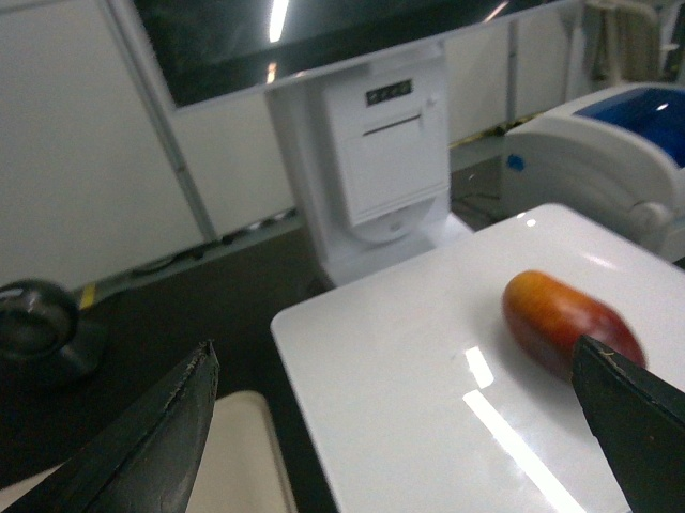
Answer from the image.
How far apart are the jaw tips and the mango?
(A) 34.7cm (B) 24.3cm
Answer: B
